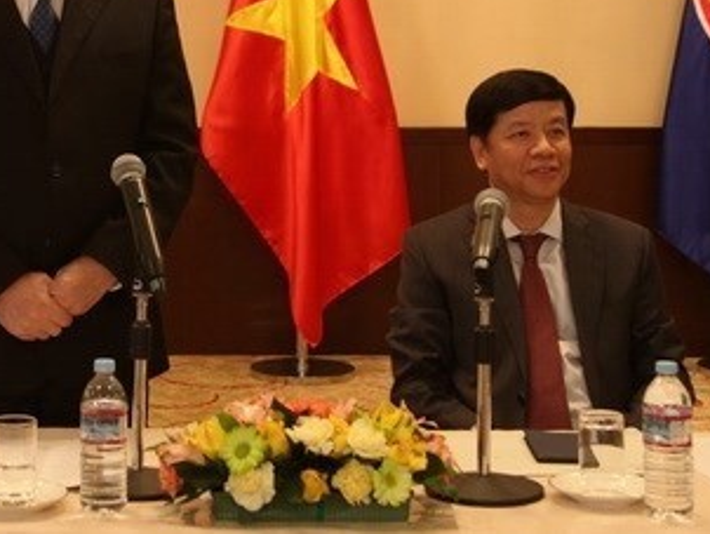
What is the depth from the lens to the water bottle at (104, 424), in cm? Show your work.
Edges: (103, 357), (103, 511)
True size across the view ≈ 22.3 cm
Size in pixels = 511 - 357 = 154 px
Focal length ≈ 1610 px
Distance = focal length * true size / size in pixels = 1610 * 22.3 / 154 = 233.1 cm
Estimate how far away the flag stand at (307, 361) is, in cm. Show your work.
Edges: (251, 363), (354, 370)
True size across the view ≈ 38.5 cm
Size in pixels = sqrt((354 - 251)^2 + (370 - 363)^2) = 103 px
Distance = focal length * true size / size in pixels = 1610 * 38.5 / 103 = 601.8 cm
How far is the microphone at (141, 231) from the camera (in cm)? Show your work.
Edges: (126, 153), (151, 292)
True size across the view ≈ 20.7 cm
Size in pixels = sqrt((151 - 126)^2 + (292 - 153)^2) = 141 px
Distance = focal length * true size / size in pixels = 1610 * 20.7 / 141 = 236.4 cm
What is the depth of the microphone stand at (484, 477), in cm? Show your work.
Edges: (492, 302), (437, 498)
True size across the view ≈ 30.9 cm
Size in pixels = sqrt((492 - 437)^2 + (498 - 302)^2) = 204 px
Distance = focal length * true size / size in pixels = 1610 * 30.9 / 204 = 243.9 cm
